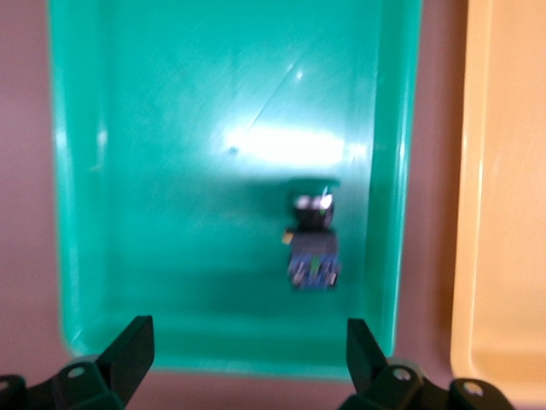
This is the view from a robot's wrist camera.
Q: how far forward along the gripper's axis is the green tray at <171, 171> relative to the finger tips
A: 10.5 cm
Q: Determine the displacement, expressed in the gripper frame, that brings the fingertips to the green-capped button at <312, 243>.
A: 3.7 cm right, 2.6 cm up, 6.9 cm forward
Q: Tell me whether the green tray at <171, 171> is left or right of the end effector.
A: Left
